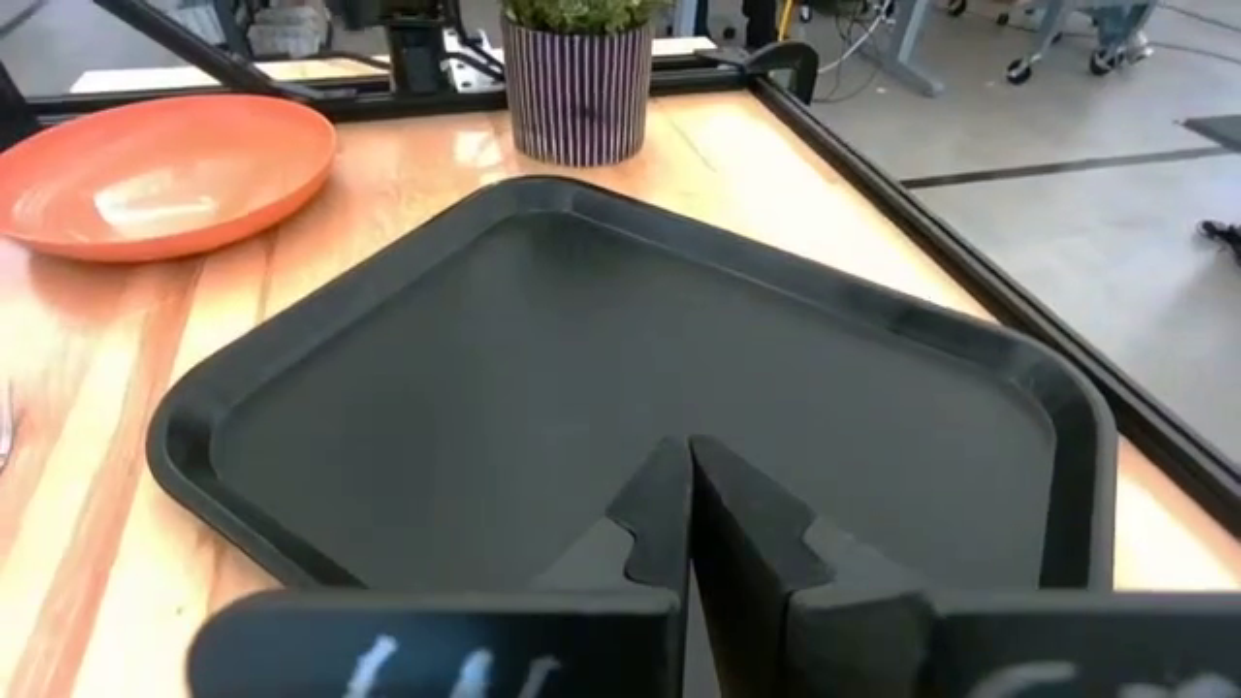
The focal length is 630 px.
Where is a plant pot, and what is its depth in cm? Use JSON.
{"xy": [574, 74], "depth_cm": 49.7}
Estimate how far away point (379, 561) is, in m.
0.286
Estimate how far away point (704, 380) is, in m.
0.376
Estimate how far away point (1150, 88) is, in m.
2.910
